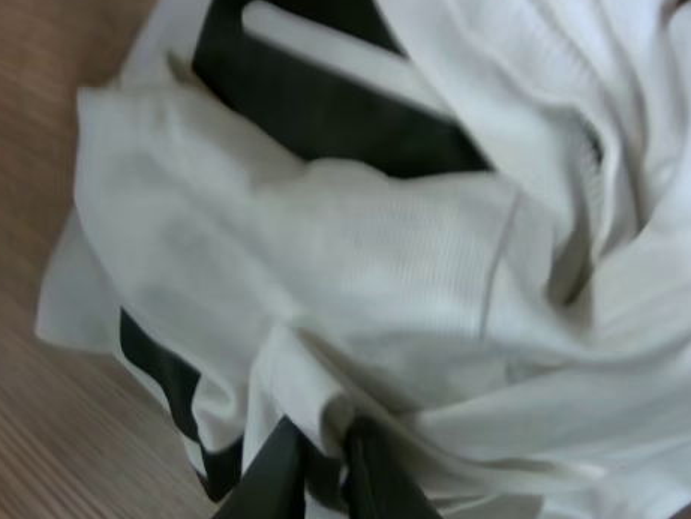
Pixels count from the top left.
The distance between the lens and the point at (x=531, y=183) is 3.5 in.
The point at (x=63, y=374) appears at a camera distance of 8.0 in.
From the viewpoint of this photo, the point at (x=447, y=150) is 3.9 in away.
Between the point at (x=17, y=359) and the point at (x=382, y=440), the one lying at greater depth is the point at (x=17, y=359).
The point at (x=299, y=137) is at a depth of 4.3 in.
